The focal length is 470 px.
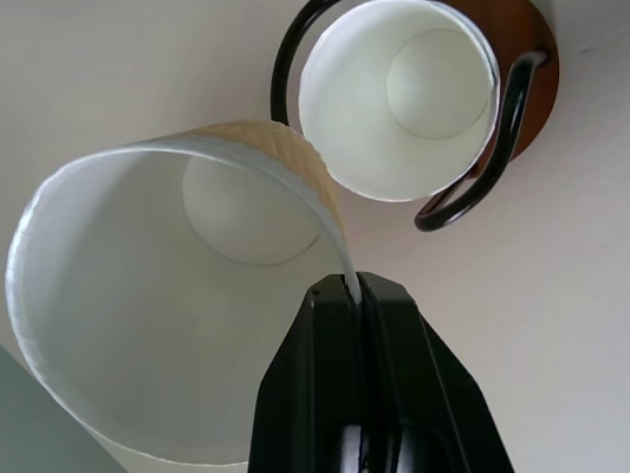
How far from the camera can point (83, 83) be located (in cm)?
37.2

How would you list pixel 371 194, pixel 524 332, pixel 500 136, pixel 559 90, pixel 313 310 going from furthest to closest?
pixel 524 332, pixel 559 90, pixel 371 194, pixel 500 136, pixel 313 310

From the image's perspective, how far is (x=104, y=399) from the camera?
0.101 meters

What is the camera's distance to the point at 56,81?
384 mm

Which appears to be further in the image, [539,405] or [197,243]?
[539,405]

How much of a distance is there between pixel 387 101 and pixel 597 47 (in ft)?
0.349

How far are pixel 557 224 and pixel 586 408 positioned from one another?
0.127 m

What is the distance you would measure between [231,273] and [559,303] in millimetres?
211

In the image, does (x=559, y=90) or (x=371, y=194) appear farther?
(x=559, y=90)

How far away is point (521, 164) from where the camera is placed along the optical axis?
265mm

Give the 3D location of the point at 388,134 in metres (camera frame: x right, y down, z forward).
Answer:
(0.041, -0.057, 0.265)

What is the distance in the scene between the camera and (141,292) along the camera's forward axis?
0.438ft

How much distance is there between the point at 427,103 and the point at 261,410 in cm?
24.3

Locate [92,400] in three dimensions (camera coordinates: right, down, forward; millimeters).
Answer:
(-49, 36, 98)

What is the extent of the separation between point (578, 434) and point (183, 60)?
1.204 feet

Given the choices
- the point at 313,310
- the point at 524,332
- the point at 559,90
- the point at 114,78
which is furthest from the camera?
the point at 114,78

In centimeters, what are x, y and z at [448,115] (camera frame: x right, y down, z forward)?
(7.5, -6.9, 26.9)

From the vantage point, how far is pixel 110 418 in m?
0.099

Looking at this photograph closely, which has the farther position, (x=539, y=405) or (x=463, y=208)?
(x=539, y=405)

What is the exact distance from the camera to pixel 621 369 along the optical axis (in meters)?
0.280

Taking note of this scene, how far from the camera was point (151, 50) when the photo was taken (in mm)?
330

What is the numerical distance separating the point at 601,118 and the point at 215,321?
0.719 ft

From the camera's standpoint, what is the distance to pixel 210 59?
12.32 inches
